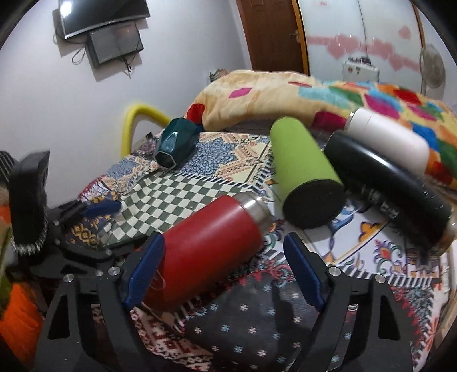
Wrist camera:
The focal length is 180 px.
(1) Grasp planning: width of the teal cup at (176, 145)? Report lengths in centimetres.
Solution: 6.7
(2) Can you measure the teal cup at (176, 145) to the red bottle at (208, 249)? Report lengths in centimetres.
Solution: 21.9
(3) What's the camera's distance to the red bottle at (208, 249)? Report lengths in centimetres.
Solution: 12.0
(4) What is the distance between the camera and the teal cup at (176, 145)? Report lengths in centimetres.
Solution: 29.0
